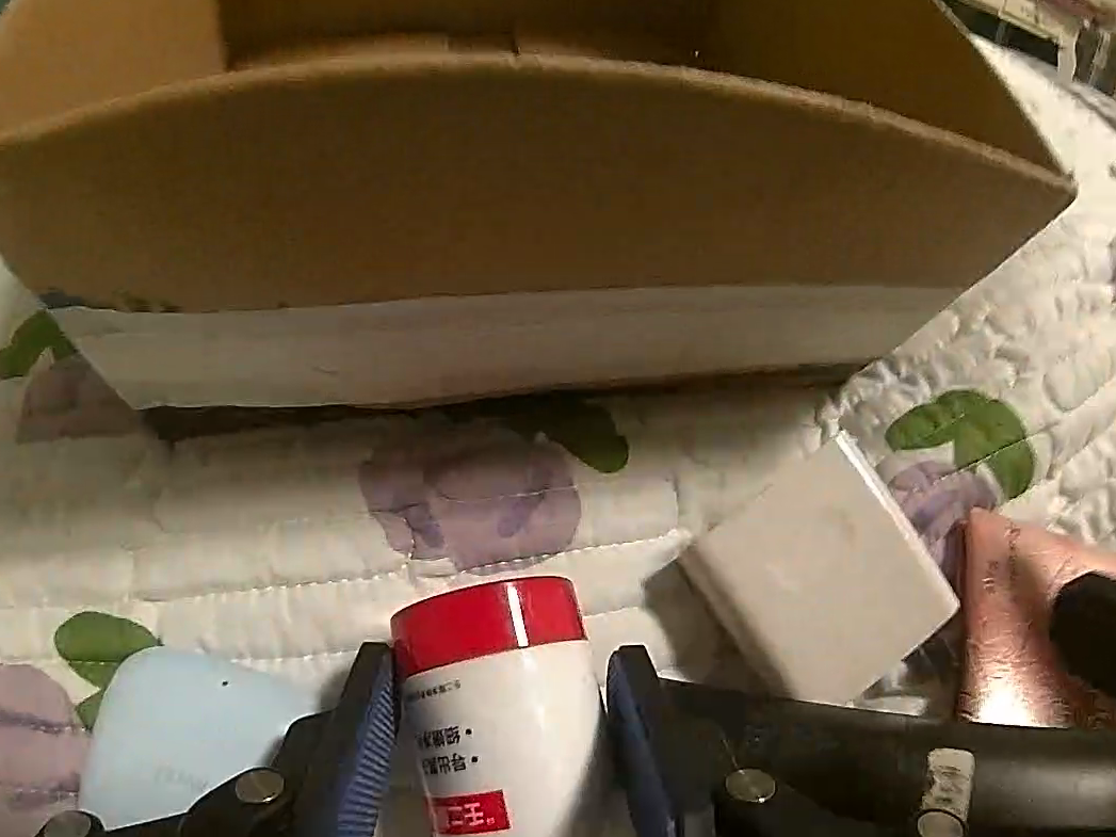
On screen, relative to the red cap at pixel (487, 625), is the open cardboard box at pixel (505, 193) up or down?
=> up
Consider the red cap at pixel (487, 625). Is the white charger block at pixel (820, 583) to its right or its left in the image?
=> right
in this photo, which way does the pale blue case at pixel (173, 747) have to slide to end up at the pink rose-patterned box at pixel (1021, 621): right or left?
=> right
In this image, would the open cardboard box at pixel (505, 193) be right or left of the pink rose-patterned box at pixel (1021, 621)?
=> left
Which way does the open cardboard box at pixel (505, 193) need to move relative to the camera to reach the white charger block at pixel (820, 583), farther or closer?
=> farther
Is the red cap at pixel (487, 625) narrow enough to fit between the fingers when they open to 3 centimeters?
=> yes
